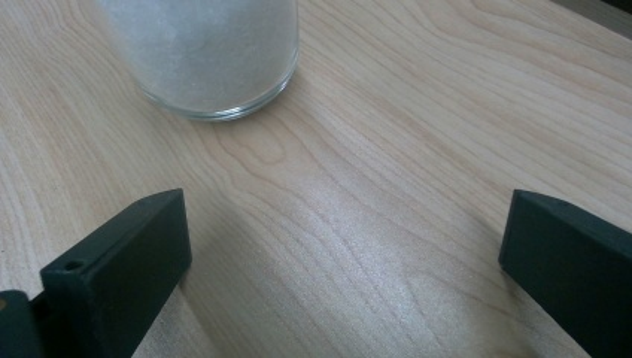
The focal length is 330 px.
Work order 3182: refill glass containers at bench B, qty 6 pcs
- how about the spot at pixel (619, 136), is it farther than 310 millimetres from the camera
Return a boolean.
- False
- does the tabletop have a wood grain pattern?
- Yes, it does.
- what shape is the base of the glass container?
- Round
- farther from camera: the spot at pixel (404, 343) or the spot at pixel (629, 242)?
- The spot at pixel (404, 343).
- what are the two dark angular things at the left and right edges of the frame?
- They look like the gripper's fingers.
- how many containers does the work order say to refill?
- The work order says to refill 6 pcs.
